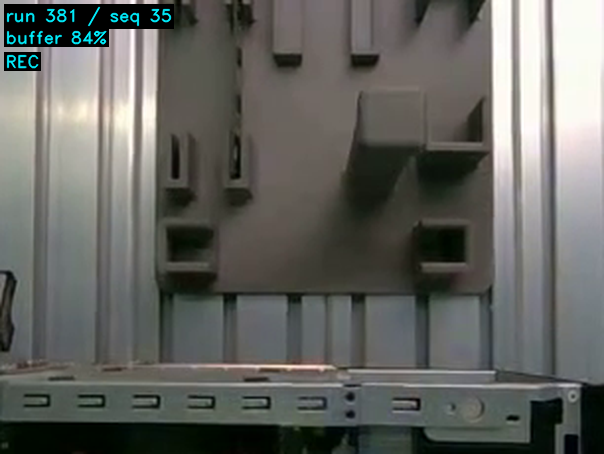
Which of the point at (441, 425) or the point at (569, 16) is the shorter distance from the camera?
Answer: point at (441, 425)
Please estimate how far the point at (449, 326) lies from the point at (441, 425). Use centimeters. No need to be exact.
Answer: 18
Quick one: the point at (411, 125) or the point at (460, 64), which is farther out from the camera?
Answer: point at (460, 64)
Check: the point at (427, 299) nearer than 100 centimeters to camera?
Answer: yes
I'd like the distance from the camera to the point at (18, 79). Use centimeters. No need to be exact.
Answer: 51
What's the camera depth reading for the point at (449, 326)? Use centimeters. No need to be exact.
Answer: 48
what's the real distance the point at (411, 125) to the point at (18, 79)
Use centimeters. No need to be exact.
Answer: 28
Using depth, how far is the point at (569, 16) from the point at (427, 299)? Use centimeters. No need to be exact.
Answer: 20
